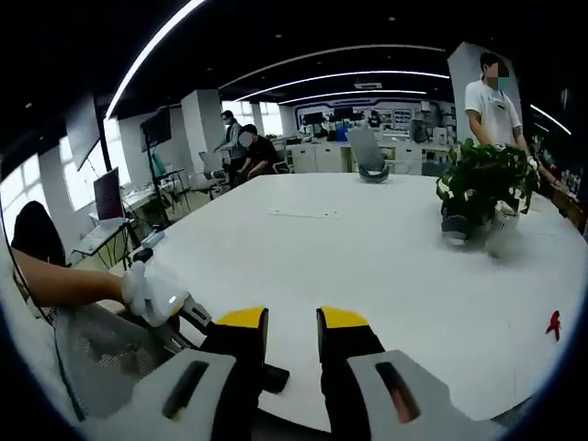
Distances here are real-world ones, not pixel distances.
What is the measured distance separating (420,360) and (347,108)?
549.3 centimetres

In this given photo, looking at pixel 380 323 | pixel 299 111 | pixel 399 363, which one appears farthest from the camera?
pixel 299 111

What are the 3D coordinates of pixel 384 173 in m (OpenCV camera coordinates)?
(0.472, -0.248, 0.898)

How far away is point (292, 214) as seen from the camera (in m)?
0.717

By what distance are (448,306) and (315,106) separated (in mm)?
5999

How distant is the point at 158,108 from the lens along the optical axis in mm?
3443

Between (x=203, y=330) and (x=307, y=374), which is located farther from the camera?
(x=203, y=330)

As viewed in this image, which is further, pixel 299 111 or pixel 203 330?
pixel 299 111

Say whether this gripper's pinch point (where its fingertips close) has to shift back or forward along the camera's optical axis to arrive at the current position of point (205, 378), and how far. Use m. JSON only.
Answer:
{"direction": "back", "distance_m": 0.082}

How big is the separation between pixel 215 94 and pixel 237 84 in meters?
0.582

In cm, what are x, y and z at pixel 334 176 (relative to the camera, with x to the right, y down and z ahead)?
(24.6, -25.9, 109.0)

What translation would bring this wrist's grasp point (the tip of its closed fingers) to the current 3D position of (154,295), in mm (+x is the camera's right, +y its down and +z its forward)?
(-166, 28, 39)

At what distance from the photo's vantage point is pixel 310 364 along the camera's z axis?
0.236m

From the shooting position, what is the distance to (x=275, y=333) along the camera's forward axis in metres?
0.297

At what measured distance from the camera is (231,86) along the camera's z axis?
12.307 feet

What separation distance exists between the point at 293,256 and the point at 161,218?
92.92 inches

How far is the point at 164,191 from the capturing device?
6.935 feet

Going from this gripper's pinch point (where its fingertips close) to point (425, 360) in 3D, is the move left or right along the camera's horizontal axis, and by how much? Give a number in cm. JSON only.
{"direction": "right", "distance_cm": 19.3}

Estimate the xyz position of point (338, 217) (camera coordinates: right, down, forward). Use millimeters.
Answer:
(156, -14, 647)

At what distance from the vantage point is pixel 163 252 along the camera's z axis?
1.974 feet

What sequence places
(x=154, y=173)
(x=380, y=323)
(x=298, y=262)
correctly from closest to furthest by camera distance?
(x=380, y=323), (x=298, y=262), (x=154, y=173)

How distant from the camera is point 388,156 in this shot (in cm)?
221.1

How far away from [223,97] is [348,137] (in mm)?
4437

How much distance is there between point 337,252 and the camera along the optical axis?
0.478m

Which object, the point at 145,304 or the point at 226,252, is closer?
the point at 145,304

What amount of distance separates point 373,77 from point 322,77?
143.0 cm

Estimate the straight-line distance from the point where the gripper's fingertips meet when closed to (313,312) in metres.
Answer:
0.231
